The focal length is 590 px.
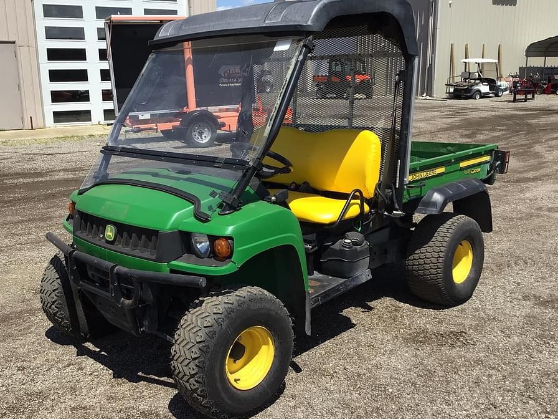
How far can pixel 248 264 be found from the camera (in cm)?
344

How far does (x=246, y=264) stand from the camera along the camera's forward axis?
11.2 ft

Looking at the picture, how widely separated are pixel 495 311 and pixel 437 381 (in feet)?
4.11

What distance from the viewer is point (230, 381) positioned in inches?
120

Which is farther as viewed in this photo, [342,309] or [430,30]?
[430,30]

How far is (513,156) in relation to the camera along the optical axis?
1175cm

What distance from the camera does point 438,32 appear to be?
29.5m

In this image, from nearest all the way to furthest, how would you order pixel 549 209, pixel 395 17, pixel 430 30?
1. pixel 395 17
2. pixel 549 209
3. pixel 430 30

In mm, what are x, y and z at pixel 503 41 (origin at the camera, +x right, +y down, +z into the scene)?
(11972, -8957, 31960)

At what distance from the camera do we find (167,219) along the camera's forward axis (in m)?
2.96

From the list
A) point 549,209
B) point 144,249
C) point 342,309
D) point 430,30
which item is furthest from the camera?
point 430,30

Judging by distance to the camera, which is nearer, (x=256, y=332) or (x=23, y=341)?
(x=256, y=332)

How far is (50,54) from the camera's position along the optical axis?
1573 centimetres

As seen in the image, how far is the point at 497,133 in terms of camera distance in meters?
15.2

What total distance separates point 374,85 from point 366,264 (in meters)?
1.29

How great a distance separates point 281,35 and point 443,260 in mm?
2074

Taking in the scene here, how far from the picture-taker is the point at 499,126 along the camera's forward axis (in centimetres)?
1650

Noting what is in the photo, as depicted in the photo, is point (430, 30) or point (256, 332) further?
point (430, 30)

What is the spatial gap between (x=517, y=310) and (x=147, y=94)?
313 cm

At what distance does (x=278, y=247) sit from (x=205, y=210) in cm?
50

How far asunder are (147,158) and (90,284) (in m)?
0.83

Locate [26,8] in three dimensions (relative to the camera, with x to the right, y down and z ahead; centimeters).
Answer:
(-652, -518, 1509)

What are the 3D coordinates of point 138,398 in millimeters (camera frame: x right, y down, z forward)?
(-790, 1063, 3310)
